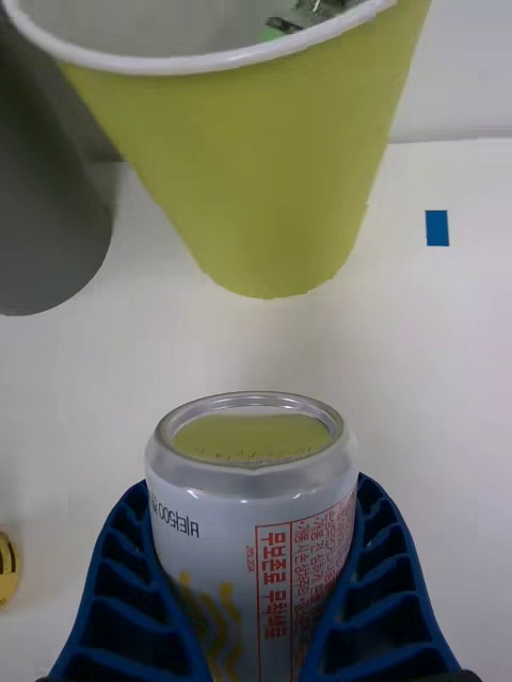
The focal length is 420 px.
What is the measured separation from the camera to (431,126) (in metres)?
0.401

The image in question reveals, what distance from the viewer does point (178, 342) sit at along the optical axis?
1.187 feet

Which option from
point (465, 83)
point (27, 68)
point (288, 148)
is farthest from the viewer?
point (465, 83)

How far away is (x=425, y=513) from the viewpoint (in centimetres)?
28.9

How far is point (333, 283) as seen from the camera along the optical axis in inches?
14.27

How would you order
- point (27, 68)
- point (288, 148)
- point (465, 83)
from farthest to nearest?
1. point (465, 83)
2. point (27, 68)
3. point (288, 148)

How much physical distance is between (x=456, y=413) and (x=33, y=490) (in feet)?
1.095

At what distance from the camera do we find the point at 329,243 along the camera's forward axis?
1.018ft

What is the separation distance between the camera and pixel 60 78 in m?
0.369

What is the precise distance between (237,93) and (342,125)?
0.203 ft

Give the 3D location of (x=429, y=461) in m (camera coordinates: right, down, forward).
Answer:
(0.126, 0.087, 0.301)

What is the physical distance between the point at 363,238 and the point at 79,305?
26.8 cm

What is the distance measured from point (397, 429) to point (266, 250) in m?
0.164

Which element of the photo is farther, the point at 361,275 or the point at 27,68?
the point at 361,275

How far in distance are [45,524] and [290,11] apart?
41.1 centimetres

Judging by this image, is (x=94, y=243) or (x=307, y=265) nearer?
(x=307, y=265)

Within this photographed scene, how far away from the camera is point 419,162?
39.7 cm

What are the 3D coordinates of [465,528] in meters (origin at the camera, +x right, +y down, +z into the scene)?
(0.144, 0.127, 0.283)

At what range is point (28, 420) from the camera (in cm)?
35.4

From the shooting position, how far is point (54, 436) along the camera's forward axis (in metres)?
0.345

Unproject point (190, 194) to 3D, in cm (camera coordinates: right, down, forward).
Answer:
(-3.7, -8.4, 23.8)

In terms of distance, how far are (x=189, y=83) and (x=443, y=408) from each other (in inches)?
10.70
